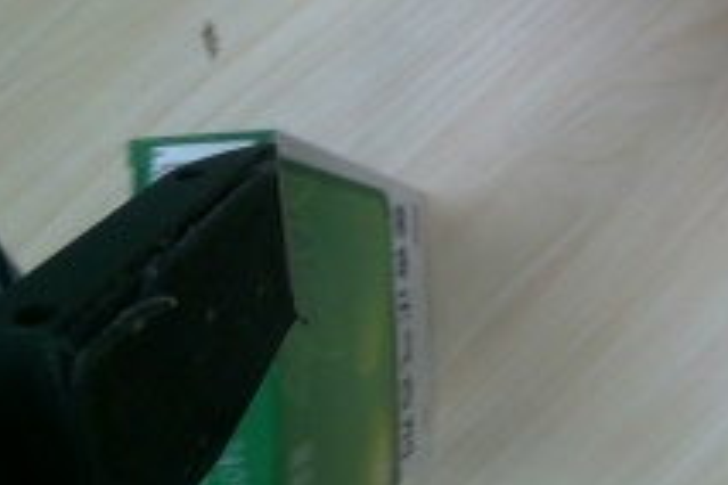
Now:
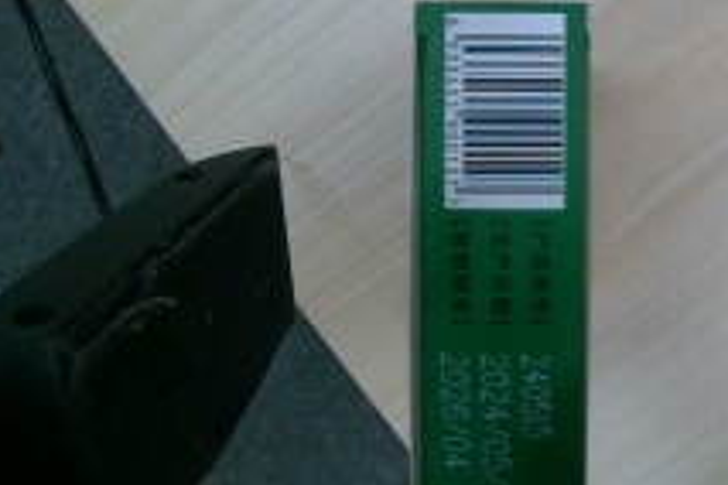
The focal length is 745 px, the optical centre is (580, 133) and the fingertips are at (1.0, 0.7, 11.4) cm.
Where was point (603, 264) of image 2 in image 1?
[445, 381]
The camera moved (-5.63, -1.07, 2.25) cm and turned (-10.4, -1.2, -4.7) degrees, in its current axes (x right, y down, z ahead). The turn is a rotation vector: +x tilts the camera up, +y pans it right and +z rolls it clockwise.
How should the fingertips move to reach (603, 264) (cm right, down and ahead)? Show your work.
Match in image 1: (445, 381)
Lens distortion: small
With the camera's turn undone = (445, 381) rotated by (10.4, 1.2, 4.7) degrees = (453, 227)
Shift in x = 453 − 603 = -150 px
Pixels from centre = 453 − 580 = -127 px
Depth = (focal length × move right − pixels from centre × move ahead) / shift = (745 × (-5.63) − (-127) × 2.25) / (-150) = (-4194.35 − (-285.75)) / (-150) = -3908.6 / (-150) = 26.1 cm
Right of the camera = (x − centre x) × depth / focal length = (603 − 580) × 26.1 / 745 = 0.8 cm
Down from the camera = (y − centre y) × depth / focal length = (264 − 133) × 26.1 / 745 = 4.6 cm
From the fingertips = (right, down, depth) − fingertips = (0.8, 4.6, 26.1) − (1.0, 0.7, 11.4) = (-0.2, 3.9, 14.7) cm
If I closed now, would that point be between the fingertips? no
